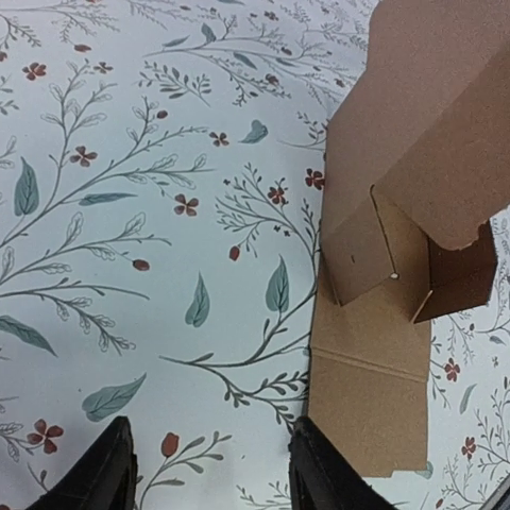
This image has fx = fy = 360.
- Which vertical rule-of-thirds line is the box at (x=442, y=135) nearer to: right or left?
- right
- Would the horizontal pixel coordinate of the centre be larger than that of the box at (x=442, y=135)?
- no
